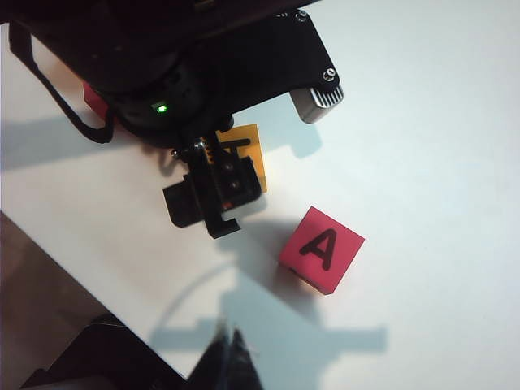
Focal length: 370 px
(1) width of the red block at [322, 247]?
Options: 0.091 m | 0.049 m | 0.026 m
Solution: 0.049 m
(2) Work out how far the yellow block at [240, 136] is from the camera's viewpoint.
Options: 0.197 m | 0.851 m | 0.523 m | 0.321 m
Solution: 0.321 m
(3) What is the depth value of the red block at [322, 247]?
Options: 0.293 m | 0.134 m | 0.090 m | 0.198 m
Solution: 0.293 m
